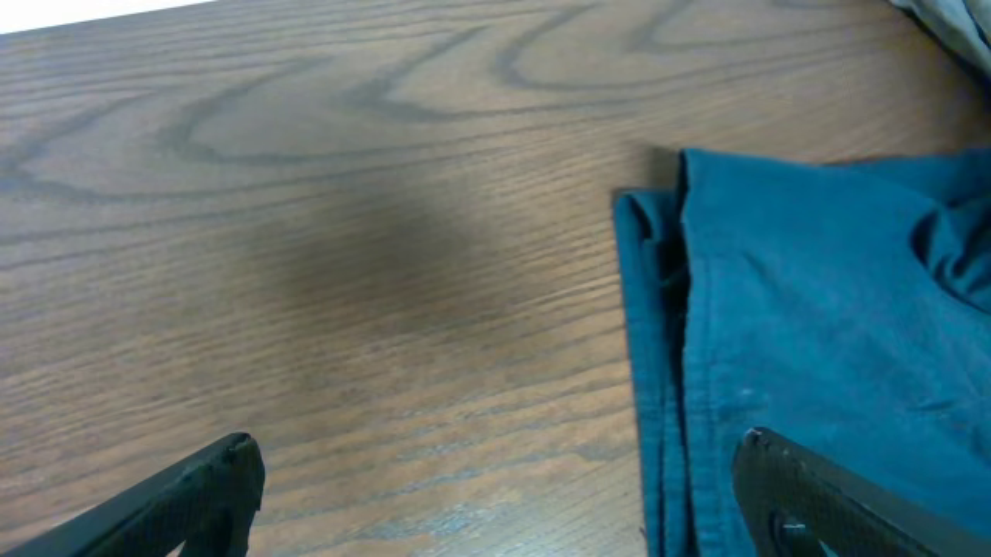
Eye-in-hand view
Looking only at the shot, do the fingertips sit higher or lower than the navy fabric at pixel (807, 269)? Lower
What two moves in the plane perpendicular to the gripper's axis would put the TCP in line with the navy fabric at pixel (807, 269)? Right 7.3in and down 2.2in
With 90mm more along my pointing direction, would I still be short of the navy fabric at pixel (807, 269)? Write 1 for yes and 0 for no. 1
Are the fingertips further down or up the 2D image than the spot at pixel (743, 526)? Up
